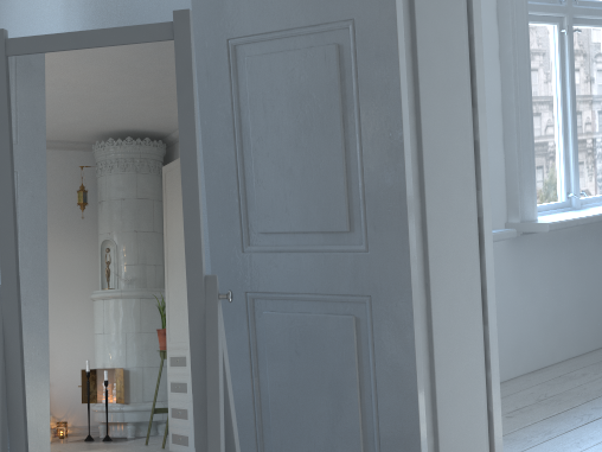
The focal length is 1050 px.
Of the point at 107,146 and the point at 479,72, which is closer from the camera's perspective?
the point at 107,146

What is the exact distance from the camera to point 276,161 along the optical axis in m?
2.91

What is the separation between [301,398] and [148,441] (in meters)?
0.68

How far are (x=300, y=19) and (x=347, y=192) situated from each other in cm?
48

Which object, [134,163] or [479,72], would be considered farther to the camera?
[479,72]

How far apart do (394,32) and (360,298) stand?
2.27 feet

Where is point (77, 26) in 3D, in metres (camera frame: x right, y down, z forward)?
(-0.80, -0.72, 3.76)

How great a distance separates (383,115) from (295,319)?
0.62m

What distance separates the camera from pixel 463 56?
9.41 ft

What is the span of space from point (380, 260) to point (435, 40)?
1.93ft

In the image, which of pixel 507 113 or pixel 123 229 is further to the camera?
pixel 507 113

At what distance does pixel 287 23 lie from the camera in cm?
285

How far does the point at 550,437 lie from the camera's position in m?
4.10

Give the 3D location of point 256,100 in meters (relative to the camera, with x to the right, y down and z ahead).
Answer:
(-0.12, -0.35, 2.93)

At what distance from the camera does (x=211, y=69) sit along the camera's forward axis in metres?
3.01

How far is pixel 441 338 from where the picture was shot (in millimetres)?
2800

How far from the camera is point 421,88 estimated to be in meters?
2.74

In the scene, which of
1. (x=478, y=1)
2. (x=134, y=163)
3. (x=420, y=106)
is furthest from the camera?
(x=478, y=1)

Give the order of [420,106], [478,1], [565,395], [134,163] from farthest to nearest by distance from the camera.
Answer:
[565,395]
[478,1]
[420,106]
[134,163]

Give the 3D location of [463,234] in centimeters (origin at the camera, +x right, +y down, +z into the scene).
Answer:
(44, 2, 287)

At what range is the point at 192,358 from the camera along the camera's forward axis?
2.34 m

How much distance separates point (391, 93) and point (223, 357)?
0.82 meters

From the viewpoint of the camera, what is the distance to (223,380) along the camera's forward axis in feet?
7.80
